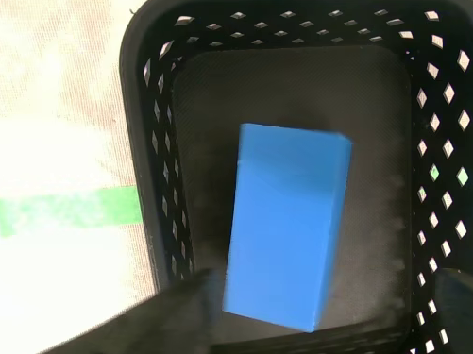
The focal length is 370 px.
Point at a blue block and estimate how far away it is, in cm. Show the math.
Position in the image: (291, 177)
Edges: (275, 323), (297, 130)
Span in pixels = √((297 − 275)² + (323 − 130)²) = 194 px
Real span ≈ 8.2 cm
Distance from the camera = focal length × real span ÷ span in pixels = 370 × 8.2 ÷ 194 = 15.6 cm
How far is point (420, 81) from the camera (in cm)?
18.3
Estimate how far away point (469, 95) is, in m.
0.151
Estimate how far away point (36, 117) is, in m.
0.166
